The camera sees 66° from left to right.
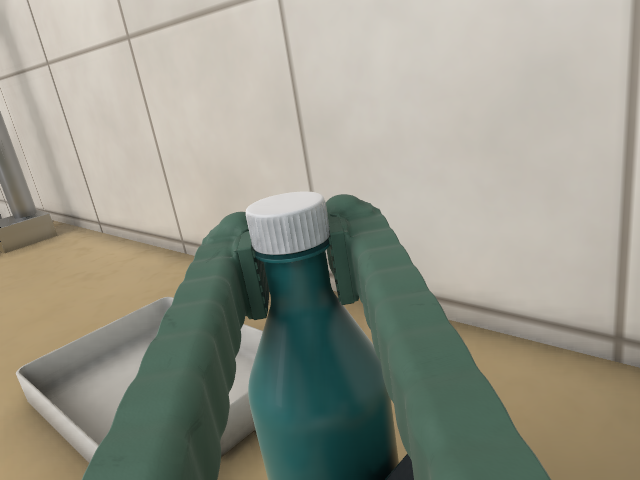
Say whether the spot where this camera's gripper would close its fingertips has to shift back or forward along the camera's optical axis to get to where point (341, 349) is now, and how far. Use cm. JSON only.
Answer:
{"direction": "back", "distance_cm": 3.3}

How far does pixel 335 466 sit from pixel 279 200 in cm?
11.1

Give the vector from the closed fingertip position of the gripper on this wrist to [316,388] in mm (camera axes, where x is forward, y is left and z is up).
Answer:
(-38, -10, -55)

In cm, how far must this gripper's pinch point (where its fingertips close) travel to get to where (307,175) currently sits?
31.0

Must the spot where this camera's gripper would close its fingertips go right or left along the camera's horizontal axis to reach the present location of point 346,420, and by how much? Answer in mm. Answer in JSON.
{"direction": "right", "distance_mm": 22}

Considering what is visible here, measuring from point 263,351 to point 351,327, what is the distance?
0.126 feet

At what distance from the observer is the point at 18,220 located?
971 mm

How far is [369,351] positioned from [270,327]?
0.144 ft

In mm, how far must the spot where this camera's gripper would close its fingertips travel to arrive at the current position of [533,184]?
228

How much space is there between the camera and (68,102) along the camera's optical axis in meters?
0.872

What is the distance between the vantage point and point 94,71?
0.770m

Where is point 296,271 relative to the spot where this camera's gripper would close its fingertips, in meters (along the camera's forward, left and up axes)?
(-0.041, -0.002, -0.008)

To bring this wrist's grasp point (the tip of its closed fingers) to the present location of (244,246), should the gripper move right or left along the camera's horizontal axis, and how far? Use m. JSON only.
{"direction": "left", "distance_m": 0.019}

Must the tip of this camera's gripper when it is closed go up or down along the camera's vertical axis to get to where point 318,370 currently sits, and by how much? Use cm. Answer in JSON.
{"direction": "down", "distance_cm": 4.8}

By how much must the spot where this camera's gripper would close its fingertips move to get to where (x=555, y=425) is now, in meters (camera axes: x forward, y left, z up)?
(0.096, -0.168, -0.120)

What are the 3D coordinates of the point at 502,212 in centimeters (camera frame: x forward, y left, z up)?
(39.9, -14.8, 2.2)

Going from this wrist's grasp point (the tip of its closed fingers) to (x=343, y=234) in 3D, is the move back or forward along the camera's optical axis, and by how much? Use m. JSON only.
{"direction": "back", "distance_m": 0.038}

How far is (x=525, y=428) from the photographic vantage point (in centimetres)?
33.1

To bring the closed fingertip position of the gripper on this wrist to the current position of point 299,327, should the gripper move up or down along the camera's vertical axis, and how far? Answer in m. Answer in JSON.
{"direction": "down", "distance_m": 0.031}

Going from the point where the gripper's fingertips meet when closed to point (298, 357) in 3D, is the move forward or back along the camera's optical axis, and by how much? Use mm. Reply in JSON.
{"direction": "back", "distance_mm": 36}
